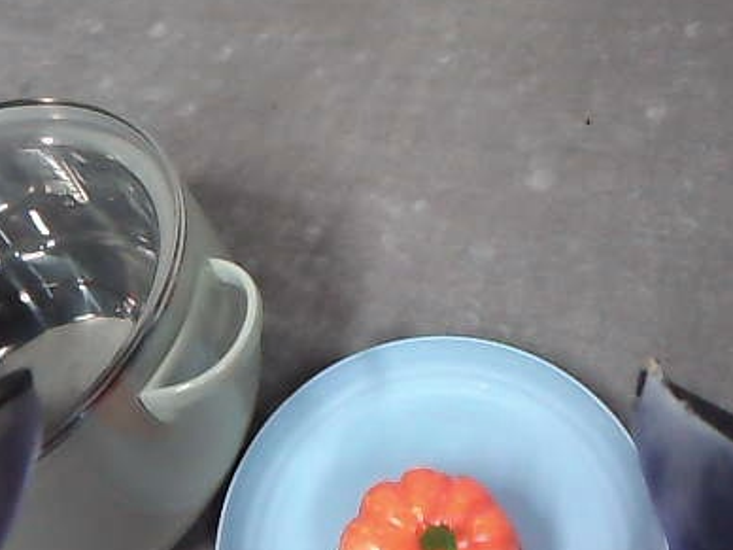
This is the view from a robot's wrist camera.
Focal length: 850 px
Input: Tell me which of pixel (369, 53) and pixel (67, 174) sits nearer to the lens.
Output: pixel (67, 174)
Input: Tell me which of pixel (136, 458) and pixel (38, 76) sits nearer to the lens.
Output: pixel (136, 458)
Input: Tell me which of pixel (732, 174) and pixel (223, 528) sits nearer to the lens.
Output: pixel (223, 528)
